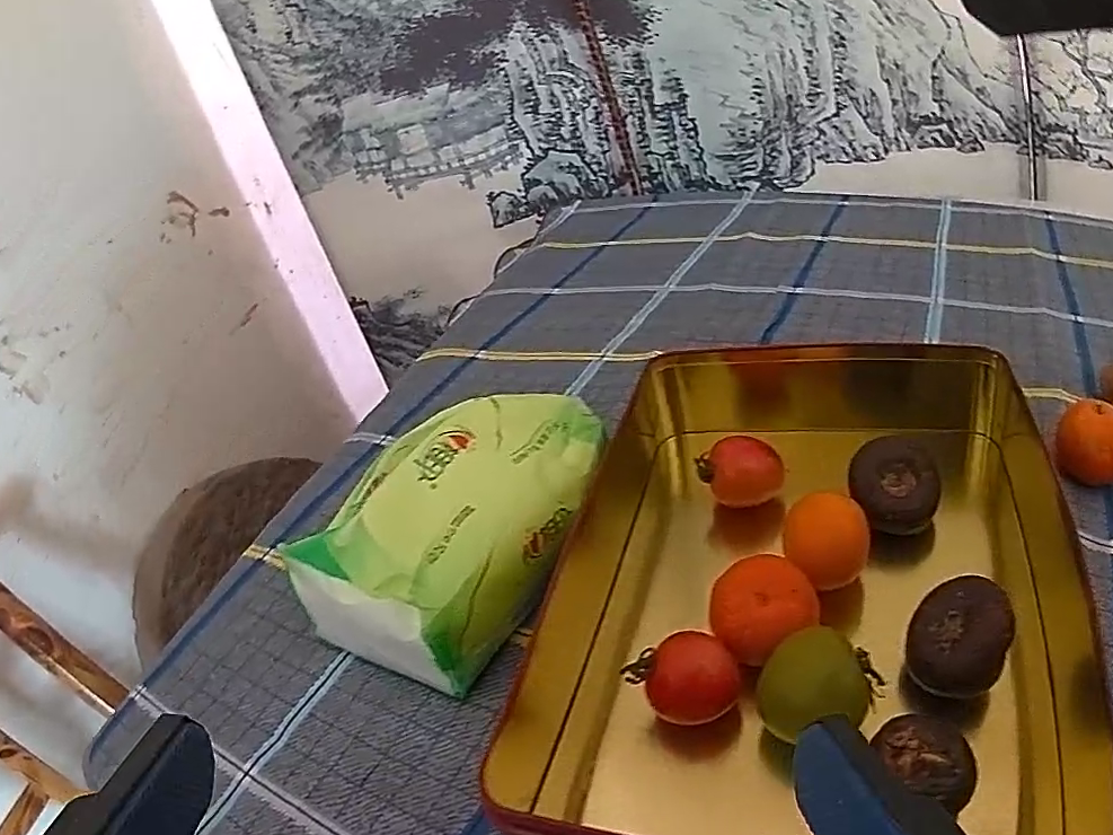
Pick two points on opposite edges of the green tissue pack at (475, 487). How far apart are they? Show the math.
Physical size ≈ 14.6 cm
Endpoints: (347, 652), (548, 394)
Size in the image = √((548 − 347)² + (652 − 394)²) = 327 px
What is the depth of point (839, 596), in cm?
24.5
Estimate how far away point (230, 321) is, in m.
0.959
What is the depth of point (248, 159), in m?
0.907
